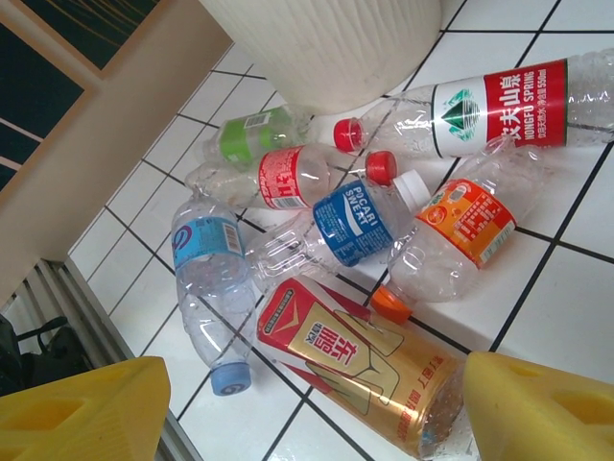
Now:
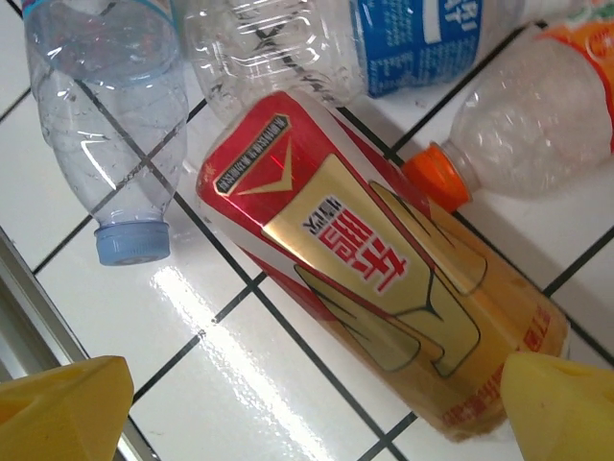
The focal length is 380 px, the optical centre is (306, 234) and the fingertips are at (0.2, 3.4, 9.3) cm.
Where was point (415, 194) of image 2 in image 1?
[363, 311]
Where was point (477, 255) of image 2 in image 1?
[397, 335]
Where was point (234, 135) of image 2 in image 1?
[270, 304]
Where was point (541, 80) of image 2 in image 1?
[414, 238]
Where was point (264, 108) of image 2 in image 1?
[282, 287]
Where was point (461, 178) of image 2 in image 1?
[401, 298]
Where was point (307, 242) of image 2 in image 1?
[308, 348]
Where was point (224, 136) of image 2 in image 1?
[266, 306]
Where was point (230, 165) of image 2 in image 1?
[269, 319]
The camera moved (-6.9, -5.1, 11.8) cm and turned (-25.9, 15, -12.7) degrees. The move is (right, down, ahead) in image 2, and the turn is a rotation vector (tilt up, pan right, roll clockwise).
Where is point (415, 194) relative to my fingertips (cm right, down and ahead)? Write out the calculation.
Match in image 1: (363, 311)
Lens distortion: small
With the camera's turn undone = (363, 311) rotated by (25.9, -15, 12.7) degrees = (263, 136)
Shift in x = 263 - 415 = -152 px
Pixels from centre = 263 - 306 = -43 px
Depth = (focal length * move right - pixels from centre * move ahead) / shift = (380 * (-6.9) - (-43) * 11.8) / (-152) = (-2622 - (-507.4)) / (-152) = -2114.6 / (-152) = 13.9 cm
Right of the camera = (x - centre x) * depth / focal length = (415 - 306) * 13.9 / 380 = 4.0 cm
Down from the camera = (y - centre y) * depth / focal length = (194 - 234) * 13.9 / 380 = -1.5 cm
Offset = (right, down, depth) - fingertips = (4.0, -1.5, 13.9) - (0.2, 3.4, 9.3) = (3.8, -4.9, 4.6) cm
Between the fingers? no
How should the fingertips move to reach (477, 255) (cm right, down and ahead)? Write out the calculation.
Match in image 1: (397, 335)
Lens distortion: small
With the camera's turn undone = (397, 335) rotated by (25.9, -15, 12.7) degrees = (290, 166)
Shift in x = 290 - 477 = -187 px
Pixels from centre = 290 - 306 = -16 px
Depth = (focal length * move right - pixels from centre * move ahead) / shift = (380 * (-6.9) - (-16) * 11.8) / (-187) = (-2622 - (-188.8)) / (-187) = -2433.2 / (-187) = 13.0 cm
Right of the camera = (x - centre x) * depth / focal length = (477 - 306) * 13.0 / 380 = 5.8 cm
Down from the camera = (y - centre y) * depth / focal length = (255 - 234) * 13.0 / 380 = 0.7 cm
Offset = (right, down, depth) - fingertips = (5.8, 0.7, 13.0) - (0.2, 3.4, 9.3) = (5.6, -2.7, 3.7) cm
Between the fingers? no
